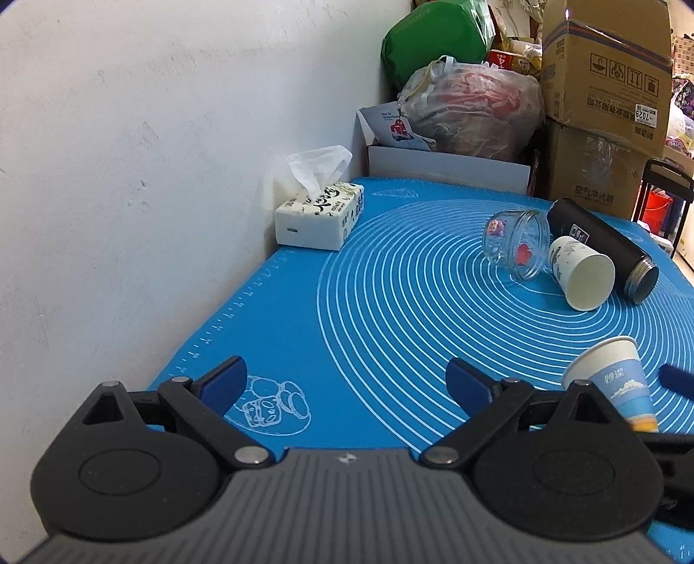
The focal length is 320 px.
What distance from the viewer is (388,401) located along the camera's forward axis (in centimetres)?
22.3

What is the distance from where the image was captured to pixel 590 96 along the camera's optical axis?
0.413 meters

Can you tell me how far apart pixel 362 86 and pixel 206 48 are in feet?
1.595

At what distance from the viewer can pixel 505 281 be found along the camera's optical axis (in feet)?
1.126

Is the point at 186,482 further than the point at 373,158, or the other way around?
the point at 373,158

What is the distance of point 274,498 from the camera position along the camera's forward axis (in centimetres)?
4.6

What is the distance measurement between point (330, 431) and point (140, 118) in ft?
0.932

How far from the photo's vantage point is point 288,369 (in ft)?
0.819

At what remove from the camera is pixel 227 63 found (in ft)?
0.883

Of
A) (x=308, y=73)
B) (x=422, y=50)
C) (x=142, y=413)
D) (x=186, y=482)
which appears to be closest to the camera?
(x=186, y=482)

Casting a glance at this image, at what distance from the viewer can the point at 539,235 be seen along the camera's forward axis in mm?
335

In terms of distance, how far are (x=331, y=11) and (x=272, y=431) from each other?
0.630 metres

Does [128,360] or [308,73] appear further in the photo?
[308,73]

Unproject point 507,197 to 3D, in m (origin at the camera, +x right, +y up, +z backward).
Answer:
(0.319, 0.172, -0.585)

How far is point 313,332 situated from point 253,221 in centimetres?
17.9

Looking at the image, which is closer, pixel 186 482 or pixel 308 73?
pixel 186 482

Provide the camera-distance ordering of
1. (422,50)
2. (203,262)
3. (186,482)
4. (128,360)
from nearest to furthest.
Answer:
1. (186,482)
2. (128,360)
3. (203,262)
4. (422,50)

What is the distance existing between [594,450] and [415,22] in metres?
0.917

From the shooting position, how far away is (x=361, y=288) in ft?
1.121

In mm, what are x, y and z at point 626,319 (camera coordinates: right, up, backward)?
(320, -44, -269)

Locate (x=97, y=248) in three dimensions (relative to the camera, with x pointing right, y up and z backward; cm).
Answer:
(-19.3, 2.6, -19.1)

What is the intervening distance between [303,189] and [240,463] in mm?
407

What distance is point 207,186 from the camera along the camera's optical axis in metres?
0.298
